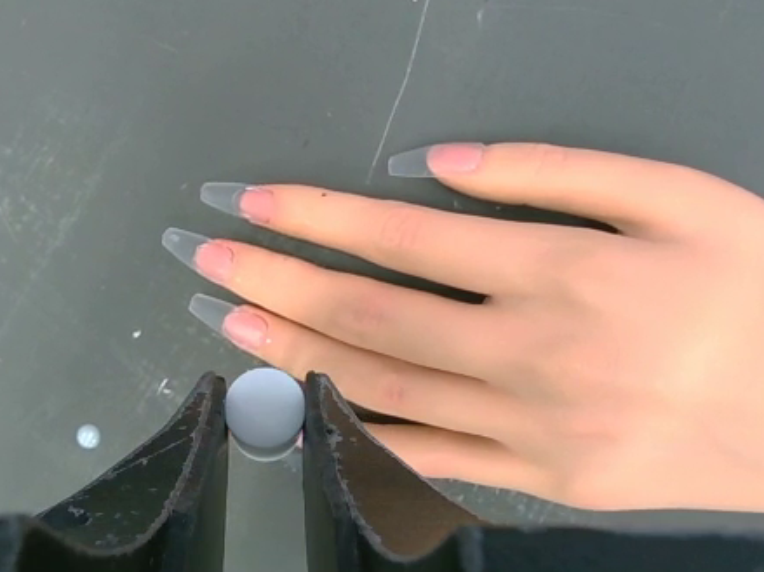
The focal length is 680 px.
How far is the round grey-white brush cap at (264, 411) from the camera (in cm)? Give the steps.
Physical span ≈ 1.8 cm
Opposite edges: (264, 367), (264, 461)
Span in the image = 461 - 367 = 94 px
Depth = focal length * physical span / span in the image = 680 * 1.8 / 94 = 13.0 cm
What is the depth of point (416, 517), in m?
0.08
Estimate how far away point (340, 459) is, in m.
0.10
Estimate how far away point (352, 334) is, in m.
0.17
